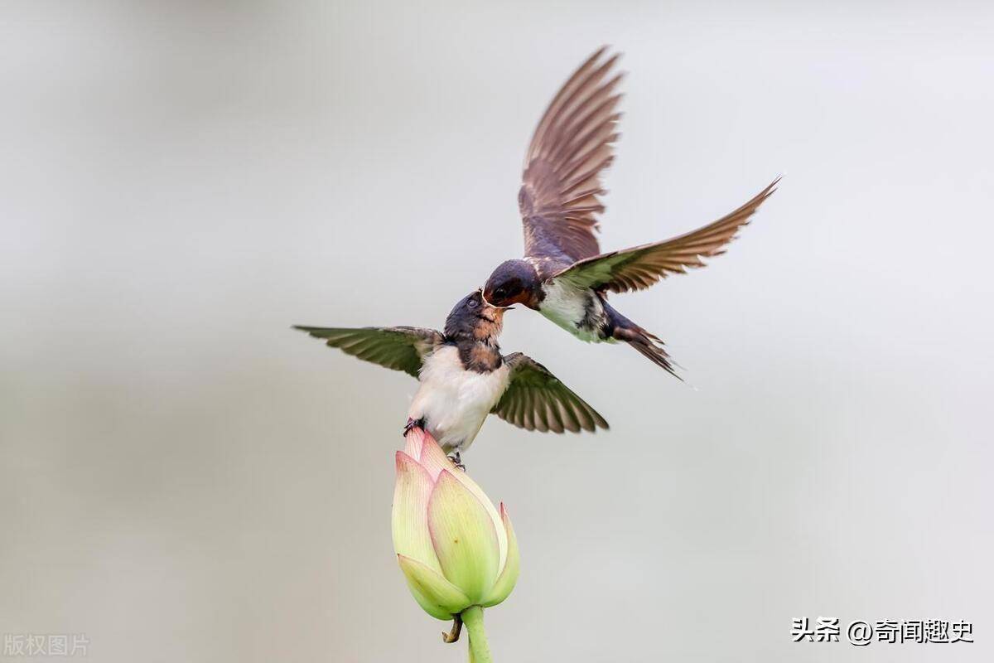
est. length of the lotus bud at (448, 534) (centimeters) = 9.8
measured distance the lotus bud at (448, 534) to the flower petal at (463, 537) (centimeters) = 0.7
depth to the lotus bud at (448, 534) (centimeters) = 69.7
the lotus bud at (448, 534) width (real) (centimeters) = 5.5
viewer distance to the flower petal at (463, 537) (centimeters) = 69.7
